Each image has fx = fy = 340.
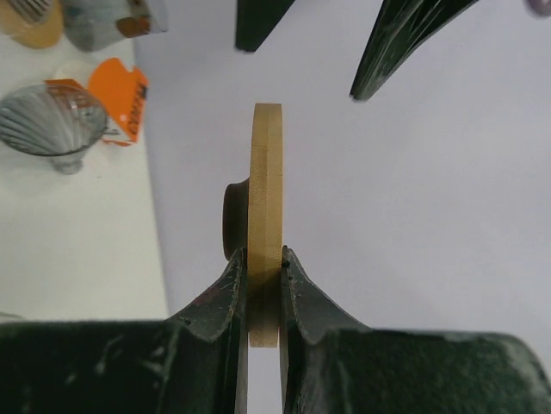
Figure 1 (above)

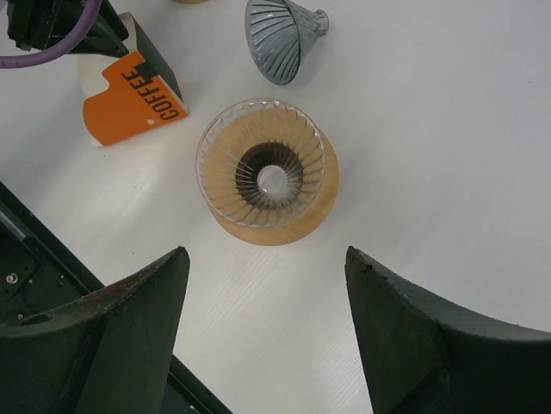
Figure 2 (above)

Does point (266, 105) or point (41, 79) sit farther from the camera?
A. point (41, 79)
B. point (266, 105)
A. point (41, 79)
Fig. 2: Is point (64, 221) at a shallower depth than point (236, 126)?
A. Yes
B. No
B. No
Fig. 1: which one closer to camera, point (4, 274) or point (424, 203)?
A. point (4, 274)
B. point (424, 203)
A. point (4, 274)
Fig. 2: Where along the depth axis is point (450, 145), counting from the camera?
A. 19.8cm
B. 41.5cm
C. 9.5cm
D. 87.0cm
B. 41.5cm
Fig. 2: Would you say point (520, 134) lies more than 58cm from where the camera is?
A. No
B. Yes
A. No
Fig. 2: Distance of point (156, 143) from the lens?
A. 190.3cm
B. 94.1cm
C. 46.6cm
C. 46.6cm
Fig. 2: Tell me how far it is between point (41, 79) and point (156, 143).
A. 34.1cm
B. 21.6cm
B. 21.6cm
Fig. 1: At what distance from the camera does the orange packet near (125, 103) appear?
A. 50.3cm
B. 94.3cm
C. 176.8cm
A. 50.3cm
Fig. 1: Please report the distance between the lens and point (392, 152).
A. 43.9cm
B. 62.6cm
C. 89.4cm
B. 62.6cm
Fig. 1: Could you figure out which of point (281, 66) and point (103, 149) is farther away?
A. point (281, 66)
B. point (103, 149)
A. point (281, 66)
